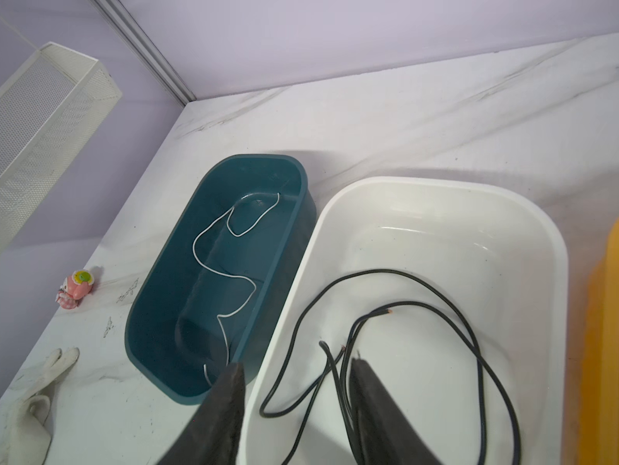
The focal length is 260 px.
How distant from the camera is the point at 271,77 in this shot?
0.51 m

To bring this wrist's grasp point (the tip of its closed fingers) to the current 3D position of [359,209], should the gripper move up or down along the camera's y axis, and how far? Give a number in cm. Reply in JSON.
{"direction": "up", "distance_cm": 6.9}

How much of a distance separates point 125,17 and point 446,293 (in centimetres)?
72.1

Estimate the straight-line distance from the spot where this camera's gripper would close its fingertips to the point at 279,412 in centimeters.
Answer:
14.6

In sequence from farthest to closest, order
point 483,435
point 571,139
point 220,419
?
1. point 571,139
2. point 483,435
3. point 220,419

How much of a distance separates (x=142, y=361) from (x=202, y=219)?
16.3cm

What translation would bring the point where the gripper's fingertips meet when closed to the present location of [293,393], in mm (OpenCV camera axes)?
(-8, 82, 134)

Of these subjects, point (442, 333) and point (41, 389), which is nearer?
point (442, 333)

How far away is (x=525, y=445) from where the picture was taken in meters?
0.15

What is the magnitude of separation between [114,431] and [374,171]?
16.60 inches

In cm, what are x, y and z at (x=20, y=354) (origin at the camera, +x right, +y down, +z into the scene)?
(-54.5, 21.5, 46.3)

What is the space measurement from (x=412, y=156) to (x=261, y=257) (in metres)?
0.21

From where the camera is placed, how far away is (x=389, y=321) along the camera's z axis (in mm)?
238

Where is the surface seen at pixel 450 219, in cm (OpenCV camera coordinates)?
(12.0, -1.1, 23.1)

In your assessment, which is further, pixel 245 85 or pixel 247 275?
pixel 245 85

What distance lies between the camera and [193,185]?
17.96 inches

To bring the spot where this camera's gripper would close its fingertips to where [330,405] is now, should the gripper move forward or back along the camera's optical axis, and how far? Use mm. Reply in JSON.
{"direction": "forward", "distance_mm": 132}

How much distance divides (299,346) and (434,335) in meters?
0.11

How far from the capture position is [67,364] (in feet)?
1.22

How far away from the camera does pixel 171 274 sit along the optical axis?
1.025 feet

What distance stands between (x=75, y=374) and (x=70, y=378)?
1.0cm

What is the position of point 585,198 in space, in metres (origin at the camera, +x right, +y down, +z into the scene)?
(0.224, -0.026, 0.226)

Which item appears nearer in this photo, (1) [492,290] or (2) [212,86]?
(1) [492,290]

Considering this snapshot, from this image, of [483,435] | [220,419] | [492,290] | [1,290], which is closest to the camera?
[220,419]

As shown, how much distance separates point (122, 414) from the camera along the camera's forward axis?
0.30 metres

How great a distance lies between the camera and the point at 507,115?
284 mm

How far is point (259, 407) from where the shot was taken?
0.19 meters
